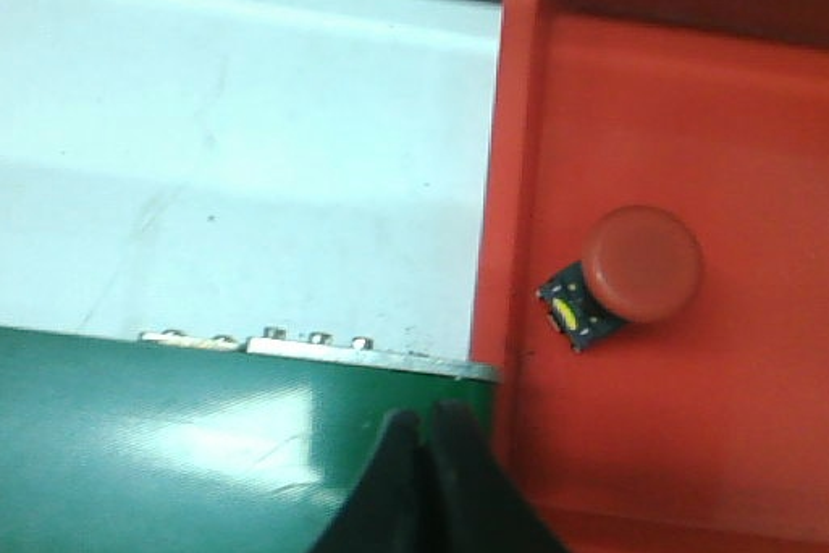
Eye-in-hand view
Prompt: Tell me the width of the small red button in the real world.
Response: roughly 0.036m

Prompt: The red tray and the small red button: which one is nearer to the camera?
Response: the small red button

